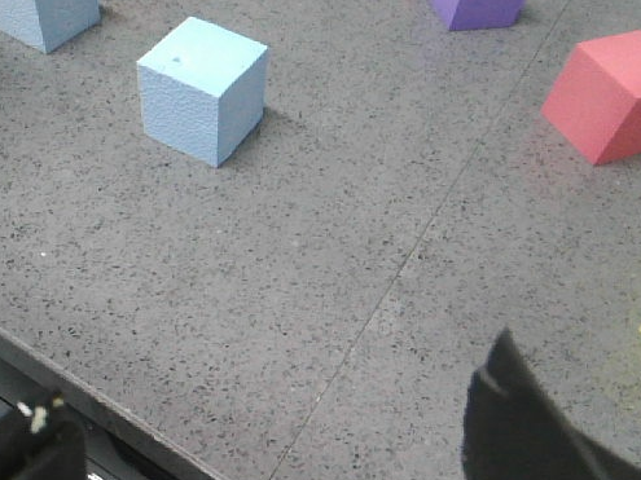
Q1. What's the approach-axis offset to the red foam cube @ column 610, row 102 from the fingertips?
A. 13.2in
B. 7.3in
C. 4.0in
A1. A. 13.2in

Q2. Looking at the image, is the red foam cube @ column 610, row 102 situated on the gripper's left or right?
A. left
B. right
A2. B. right

